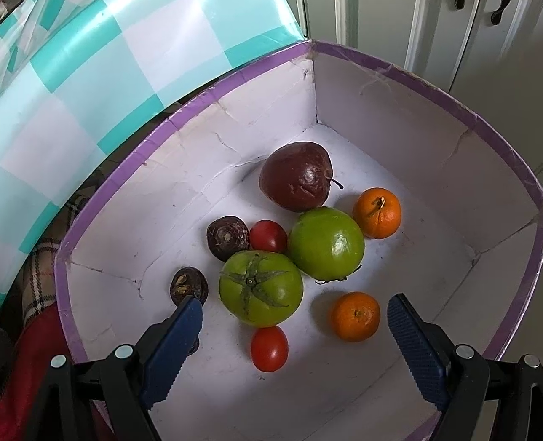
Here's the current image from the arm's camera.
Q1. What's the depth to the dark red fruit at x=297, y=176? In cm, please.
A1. approx. 20.2cm

